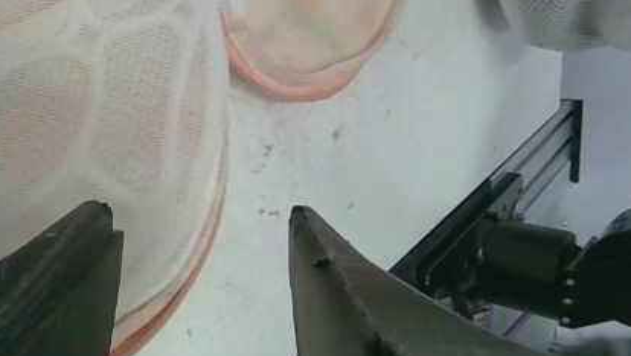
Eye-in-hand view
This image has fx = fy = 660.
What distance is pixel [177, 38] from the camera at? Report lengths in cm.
About 19.0cm from the camera.

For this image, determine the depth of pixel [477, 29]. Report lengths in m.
Maybe 0.463m.

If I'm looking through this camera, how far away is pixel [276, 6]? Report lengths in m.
0.259m or so.

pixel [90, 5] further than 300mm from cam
nope

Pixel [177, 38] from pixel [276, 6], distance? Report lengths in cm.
roughly 7.8cm

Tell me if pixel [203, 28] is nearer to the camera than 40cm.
yep

